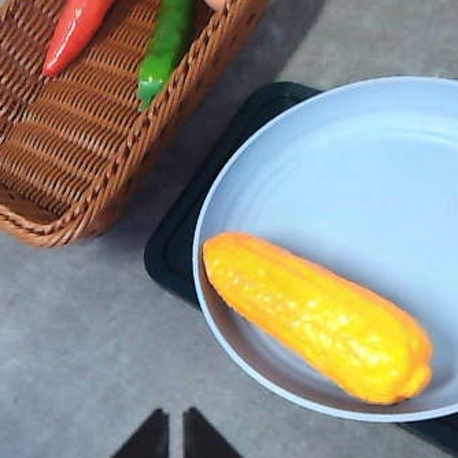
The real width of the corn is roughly 45 mm.
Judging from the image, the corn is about 133 mm long.
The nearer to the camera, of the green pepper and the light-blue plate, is the light-blue plate.
